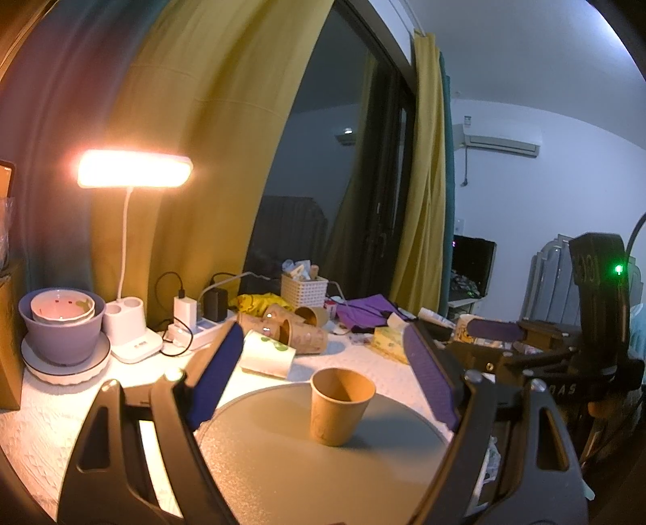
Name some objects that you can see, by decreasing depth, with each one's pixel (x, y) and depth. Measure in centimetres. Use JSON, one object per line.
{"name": "white air conditioner", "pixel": [512, 137], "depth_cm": 164.8}
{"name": "yellow curtain", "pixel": [417, 280], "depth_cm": 121.4}
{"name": "purple cloth", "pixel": [373, 311], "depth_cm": 70.4}
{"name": "white plastic basket", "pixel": [298, 294], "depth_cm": 61.8}
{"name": "brown paper cup", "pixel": [318, 317], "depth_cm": 56.2}
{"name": "yellow plastic bag", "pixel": [256, 305], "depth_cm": 54.3}
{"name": "brown paper cup", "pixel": [275, 312], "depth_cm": 52.4}
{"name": "brown paper cup", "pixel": [269, 328], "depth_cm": 46.1}
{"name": "brown paper cup", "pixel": [306, 339], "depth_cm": 45.0}
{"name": "white power strip", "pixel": [206, 330], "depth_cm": 43.1}
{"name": "yellow curtain", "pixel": [216, 83], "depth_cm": 38.8}
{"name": "white desk lamp", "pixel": [124, 322], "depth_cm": 30.5}
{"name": "brown paper cup", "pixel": [340, 397], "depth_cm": 28.1}

